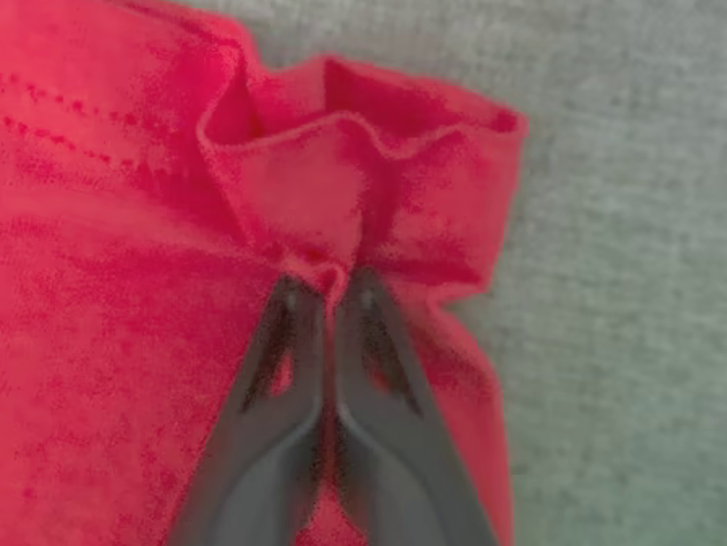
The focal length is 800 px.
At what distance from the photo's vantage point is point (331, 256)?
97 mm

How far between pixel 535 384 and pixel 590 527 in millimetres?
18

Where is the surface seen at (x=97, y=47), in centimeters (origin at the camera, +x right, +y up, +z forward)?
(-3.3, 2.8, 9.5)

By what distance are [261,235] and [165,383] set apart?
0.073 ft

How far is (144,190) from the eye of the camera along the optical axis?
0.321 ft

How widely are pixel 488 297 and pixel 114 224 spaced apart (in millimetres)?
47

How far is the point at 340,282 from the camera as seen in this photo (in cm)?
9.6

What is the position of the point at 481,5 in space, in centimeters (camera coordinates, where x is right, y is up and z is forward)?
(1.4, 3.2, 9.6)

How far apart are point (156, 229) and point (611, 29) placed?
2.39 inches

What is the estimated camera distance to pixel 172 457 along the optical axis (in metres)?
0.10

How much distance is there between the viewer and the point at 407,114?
3.75 inches

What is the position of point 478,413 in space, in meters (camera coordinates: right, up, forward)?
(0.013, -0.016, 0.094)

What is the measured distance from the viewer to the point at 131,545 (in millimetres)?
98

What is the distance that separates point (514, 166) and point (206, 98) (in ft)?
0.12

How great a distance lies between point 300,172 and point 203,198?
0.53 inches

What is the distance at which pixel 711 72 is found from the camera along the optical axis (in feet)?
0.32

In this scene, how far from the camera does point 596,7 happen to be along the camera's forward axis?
96 millimetres

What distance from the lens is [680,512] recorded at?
98 mm
